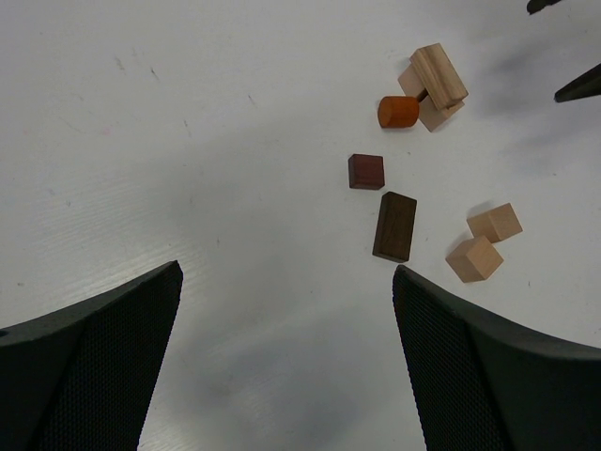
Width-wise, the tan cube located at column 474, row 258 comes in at 4.0 centimetres.
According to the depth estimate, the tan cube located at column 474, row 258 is 32.6 centimetres from the camera.
